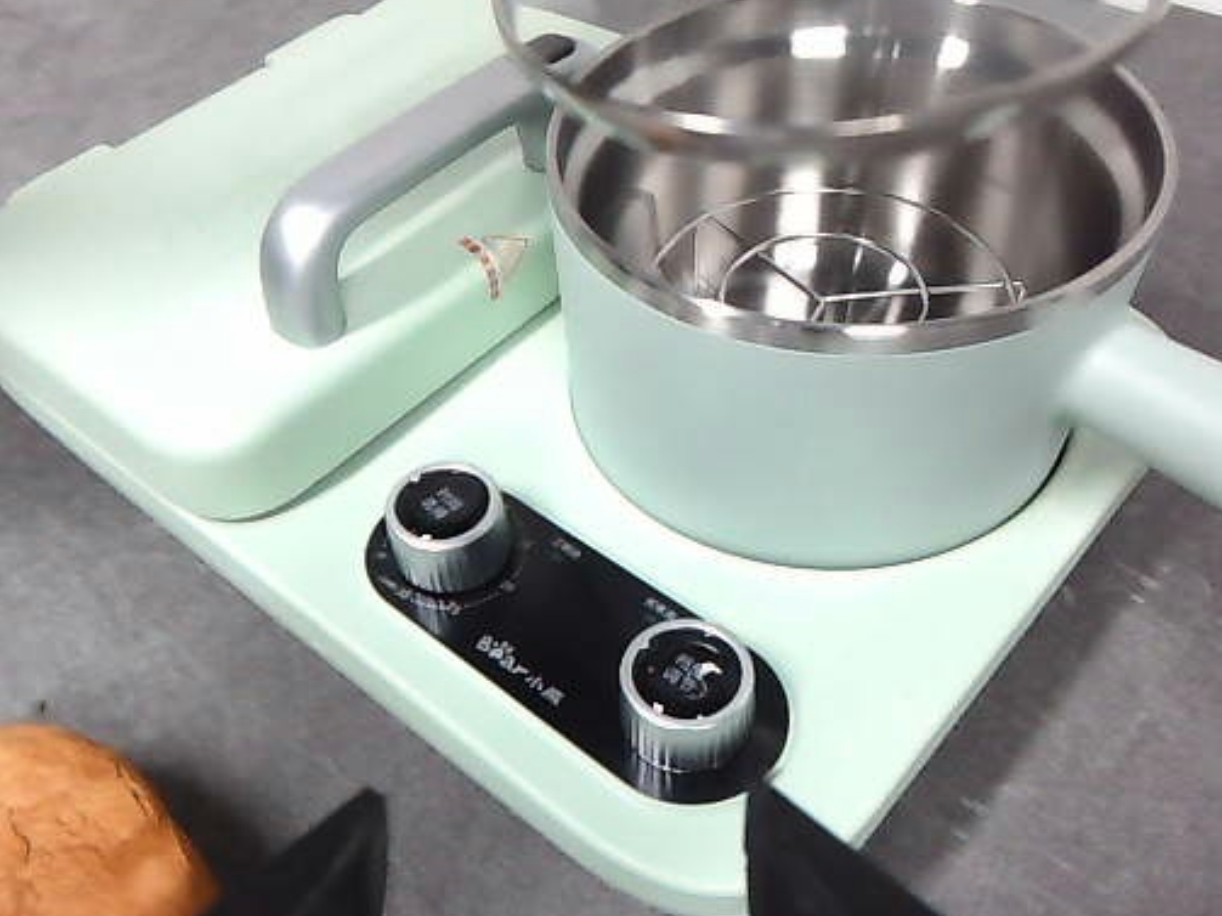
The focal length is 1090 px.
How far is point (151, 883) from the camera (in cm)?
27.7
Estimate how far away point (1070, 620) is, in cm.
35.6
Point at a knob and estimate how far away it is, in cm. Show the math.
Location: (683, 674)
Endpoints: (687, 620), (687, 771)
Size in pixels = 771 − 620 = 151 px
Physical size ≈ 3.7 cm
Distance from the camera = focal length × physical size / size in pixels = 1090 × 3.7 / 151 = 26.7 cm
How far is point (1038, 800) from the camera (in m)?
0.319
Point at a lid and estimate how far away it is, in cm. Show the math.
Location: (722, 66)
Endpoints: (528, 69), (1101, 69)
Size in pixels = 1101 − 528 = 573 px
Physical size ≈ 15.8 cm
Distance from the camera = focal length × physical size / size in pixels = 1090 × 15.8 / 573 = 30.1 cm
